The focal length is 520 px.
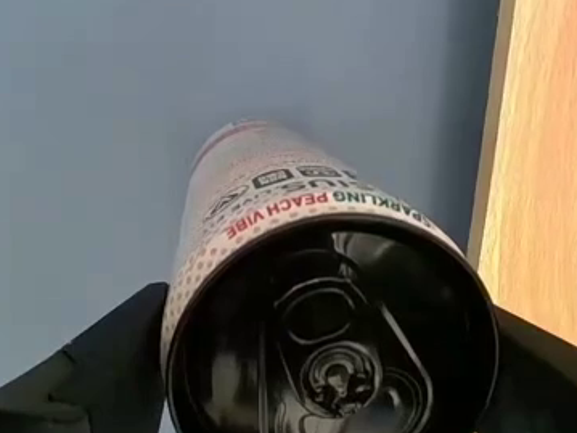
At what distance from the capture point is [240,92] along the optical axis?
230 mm

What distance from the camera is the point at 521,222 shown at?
0.677 feet

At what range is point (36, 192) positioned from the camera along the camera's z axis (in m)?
0.23

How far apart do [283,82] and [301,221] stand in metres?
0.16

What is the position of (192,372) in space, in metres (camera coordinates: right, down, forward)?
(-0.015, 0.025, 0.082)

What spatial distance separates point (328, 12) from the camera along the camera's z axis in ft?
0.74

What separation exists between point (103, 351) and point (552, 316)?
198 millimetres

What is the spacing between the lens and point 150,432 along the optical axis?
0.08 metres

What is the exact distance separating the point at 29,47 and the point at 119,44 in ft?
0.12

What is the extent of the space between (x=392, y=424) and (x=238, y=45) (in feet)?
0.59

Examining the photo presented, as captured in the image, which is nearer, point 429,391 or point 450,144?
point 429,391

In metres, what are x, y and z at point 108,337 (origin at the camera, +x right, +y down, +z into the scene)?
(-0.028, 0.019, 0.080)

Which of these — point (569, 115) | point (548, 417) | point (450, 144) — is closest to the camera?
point (548, 417)

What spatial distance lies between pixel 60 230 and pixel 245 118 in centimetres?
10.0

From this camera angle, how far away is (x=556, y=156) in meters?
0.20

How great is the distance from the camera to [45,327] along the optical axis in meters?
0.25

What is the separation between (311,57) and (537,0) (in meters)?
0.09

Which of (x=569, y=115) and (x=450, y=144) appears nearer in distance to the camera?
(x=569, y=115)

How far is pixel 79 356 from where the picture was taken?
7.3cm

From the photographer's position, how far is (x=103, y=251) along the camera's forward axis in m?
0.24

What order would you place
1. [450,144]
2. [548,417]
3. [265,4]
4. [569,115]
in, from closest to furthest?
[548,417], [569,115], [265,4], [450,144]

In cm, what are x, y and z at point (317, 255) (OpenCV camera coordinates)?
(0.4, 0.6, 8.3)

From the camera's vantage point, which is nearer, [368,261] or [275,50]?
[368,261]
